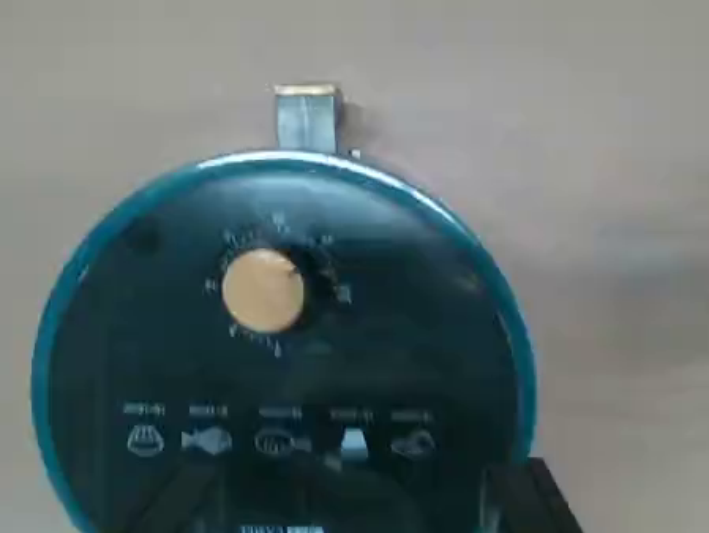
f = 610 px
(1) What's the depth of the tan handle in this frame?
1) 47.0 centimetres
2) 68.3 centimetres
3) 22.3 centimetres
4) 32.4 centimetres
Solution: 3)
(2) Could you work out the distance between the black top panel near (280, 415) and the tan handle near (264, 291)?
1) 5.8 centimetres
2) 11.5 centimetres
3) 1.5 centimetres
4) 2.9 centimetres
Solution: 1)
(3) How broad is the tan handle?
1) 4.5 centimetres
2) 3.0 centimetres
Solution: 2)
